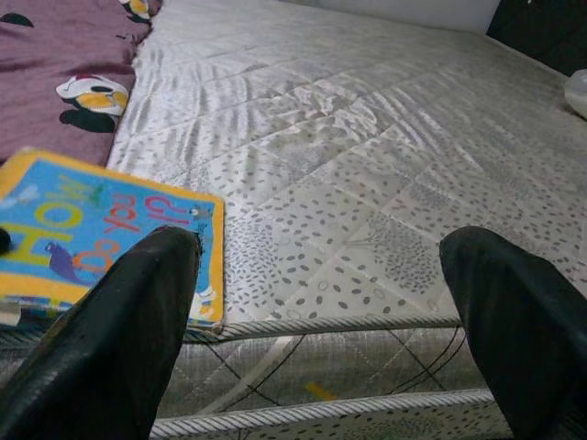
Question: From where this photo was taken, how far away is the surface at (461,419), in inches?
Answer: Around 14.1 in.

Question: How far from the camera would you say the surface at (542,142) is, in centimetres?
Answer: 68.8 cm, roughly.

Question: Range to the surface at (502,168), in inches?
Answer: 22.4 in or so.

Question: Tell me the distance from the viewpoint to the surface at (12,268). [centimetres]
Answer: Somewhere near 23.9 cm.

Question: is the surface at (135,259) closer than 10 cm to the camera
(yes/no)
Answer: Yes.

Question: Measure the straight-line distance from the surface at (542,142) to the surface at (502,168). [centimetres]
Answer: Approximately 19.5 cm.

